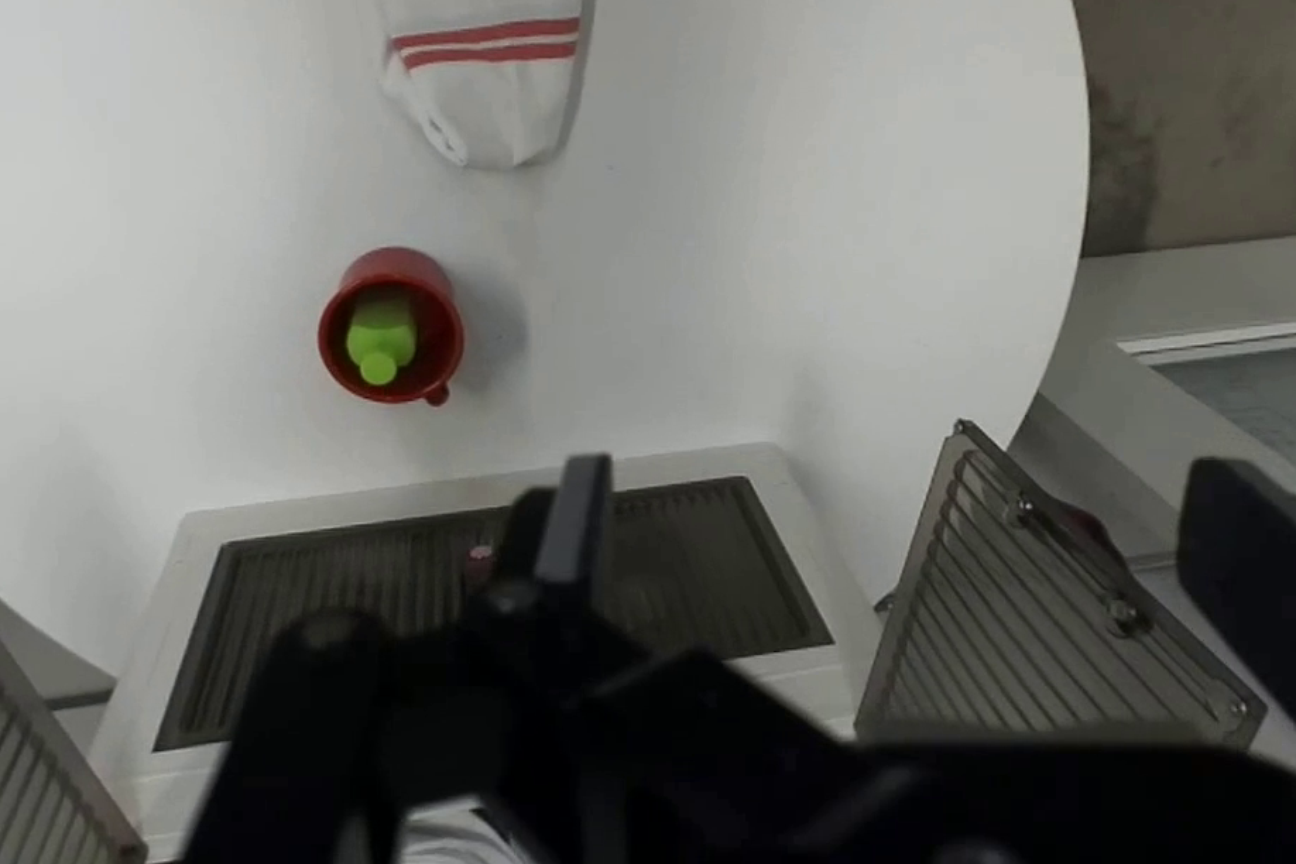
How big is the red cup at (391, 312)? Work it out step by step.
Actual size ≈ 11.3 cm
Edges: (389, 403), (393, 247)
Size in the image = √((393 − 389)² + (403 − 247)²) = 156 px
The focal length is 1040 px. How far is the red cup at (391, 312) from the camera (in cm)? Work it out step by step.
Depth = focal length × actual size ÷ size in the image = 1040 × 11.3 ÷ 156 = 75.3 cm
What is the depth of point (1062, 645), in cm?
45.0
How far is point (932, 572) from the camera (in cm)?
55.7
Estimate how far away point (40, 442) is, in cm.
78.3
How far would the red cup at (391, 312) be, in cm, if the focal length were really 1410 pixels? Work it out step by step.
Depth = focal length × actual size ÷ size in the image = 1410 × 11.3 ÷ 156 = 102.1 cm
